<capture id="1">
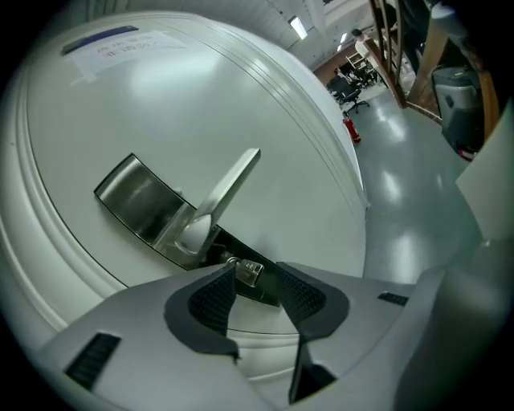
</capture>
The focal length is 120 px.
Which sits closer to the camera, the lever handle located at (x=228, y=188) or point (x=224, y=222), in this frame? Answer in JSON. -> {"result": "lever handle located at (x=228, y=188)"}
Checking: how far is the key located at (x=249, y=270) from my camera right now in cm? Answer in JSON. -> {"result_cm": 13}
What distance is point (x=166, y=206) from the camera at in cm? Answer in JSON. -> {"result_cm": 12}
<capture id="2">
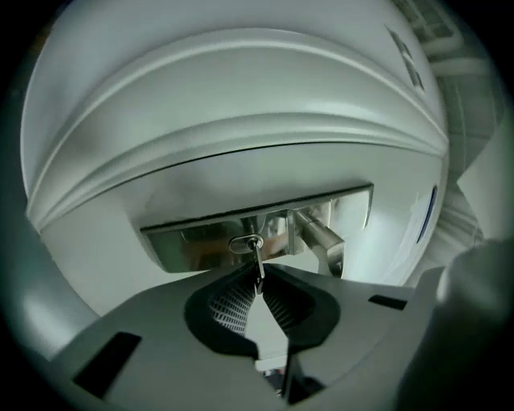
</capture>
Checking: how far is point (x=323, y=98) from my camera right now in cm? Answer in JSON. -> {"result_cm": 8}
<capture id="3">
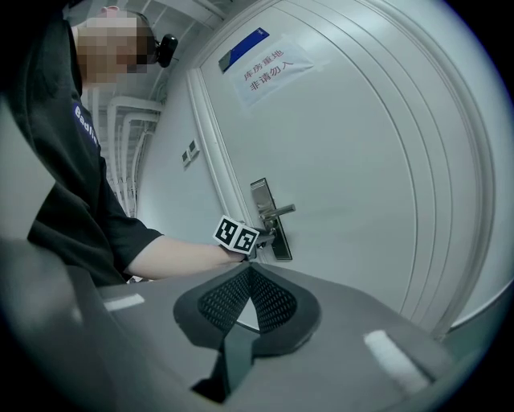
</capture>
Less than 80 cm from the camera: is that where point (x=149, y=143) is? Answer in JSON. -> {"result": false}
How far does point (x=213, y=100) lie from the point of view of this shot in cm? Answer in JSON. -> {"result_cm": 49}
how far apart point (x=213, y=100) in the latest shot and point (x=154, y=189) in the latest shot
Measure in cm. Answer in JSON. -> {"result_cm": 127}
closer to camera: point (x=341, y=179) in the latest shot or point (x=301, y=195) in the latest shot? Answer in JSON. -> {"result": "point (x=341, y=179) in the latest shot"}
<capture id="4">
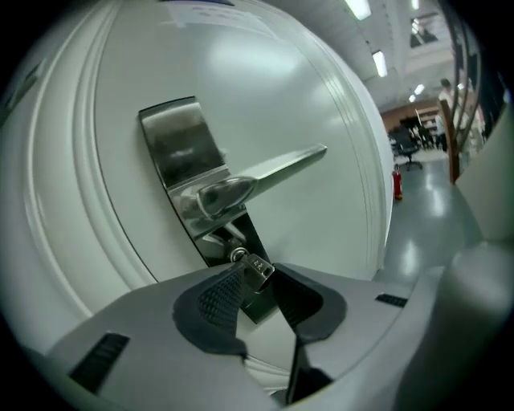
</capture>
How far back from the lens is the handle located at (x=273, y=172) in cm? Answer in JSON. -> {"result_cm": 8}
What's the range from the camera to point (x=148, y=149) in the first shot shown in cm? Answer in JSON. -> {"result_cm": 12}
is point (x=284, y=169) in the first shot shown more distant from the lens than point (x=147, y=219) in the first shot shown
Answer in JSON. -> {"result": true}
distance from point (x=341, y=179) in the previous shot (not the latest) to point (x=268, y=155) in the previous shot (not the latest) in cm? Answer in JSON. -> {"result_cm": 25}
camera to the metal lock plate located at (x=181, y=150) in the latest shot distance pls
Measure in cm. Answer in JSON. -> {"result_cm": 10}
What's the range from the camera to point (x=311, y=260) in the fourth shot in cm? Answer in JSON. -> {"result_cm": 21}
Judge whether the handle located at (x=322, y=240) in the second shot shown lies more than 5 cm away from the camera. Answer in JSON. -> {"result": true}
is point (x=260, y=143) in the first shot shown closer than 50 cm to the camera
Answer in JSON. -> {"result": true}
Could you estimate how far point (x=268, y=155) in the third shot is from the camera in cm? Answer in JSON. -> {"result_cm": 41}
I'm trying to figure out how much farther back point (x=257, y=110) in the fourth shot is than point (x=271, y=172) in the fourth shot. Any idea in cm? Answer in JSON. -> {"result_cm": 7}
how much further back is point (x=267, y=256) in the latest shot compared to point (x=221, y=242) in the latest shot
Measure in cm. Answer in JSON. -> {"result_cm": 3}
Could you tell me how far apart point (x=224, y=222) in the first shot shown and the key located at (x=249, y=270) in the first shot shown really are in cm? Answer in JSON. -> {"result_cm": 8}
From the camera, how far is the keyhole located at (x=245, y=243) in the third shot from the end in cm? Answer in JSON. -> {"result_cm": 13}
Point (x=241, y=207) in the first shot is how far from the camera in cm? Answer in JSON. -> {"result_cm": 19}
